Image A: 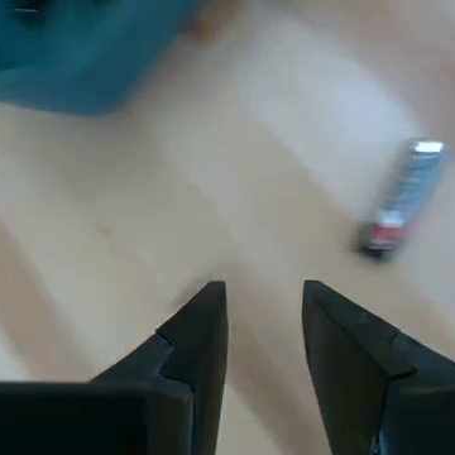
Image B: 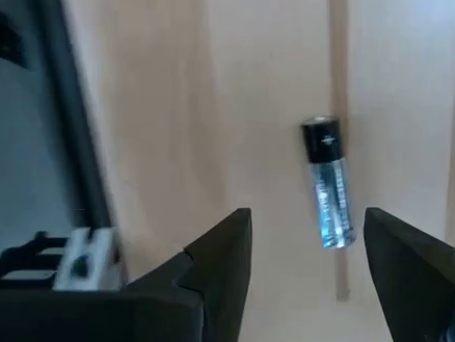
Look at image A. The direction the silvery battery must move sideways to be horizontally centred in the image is left.
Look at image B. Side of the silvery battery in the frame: right.
